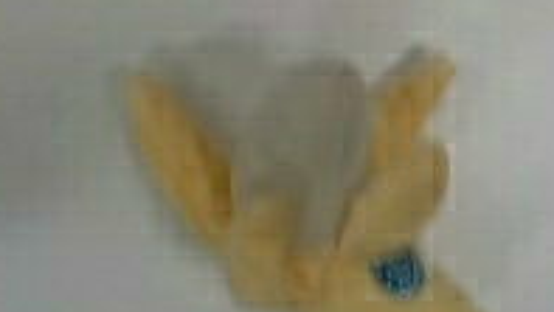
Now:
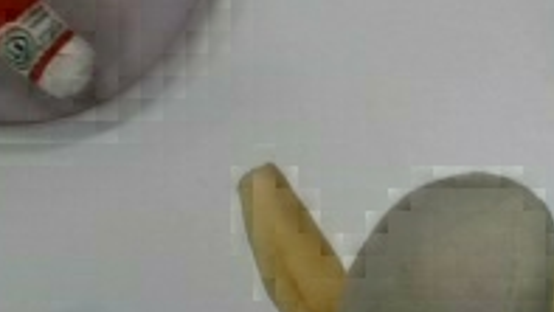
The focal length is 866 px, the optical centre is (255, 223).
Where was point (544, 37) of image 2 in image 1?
out of view
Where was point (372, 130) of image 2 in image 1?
out of view
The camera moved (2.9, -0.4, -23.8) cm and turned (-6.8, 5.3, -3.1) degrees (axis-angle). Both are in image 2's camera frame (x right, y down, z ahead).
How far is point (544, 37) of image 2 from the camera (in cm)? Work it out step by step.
In image 1: out of view, so can't triangulate
Estimated depth ≈ 51.6 cm
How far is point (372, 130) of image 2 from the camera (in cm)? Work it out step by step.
In image 1: out of view, so can't triangulate
Estimated depth ≈ 52.0 cm
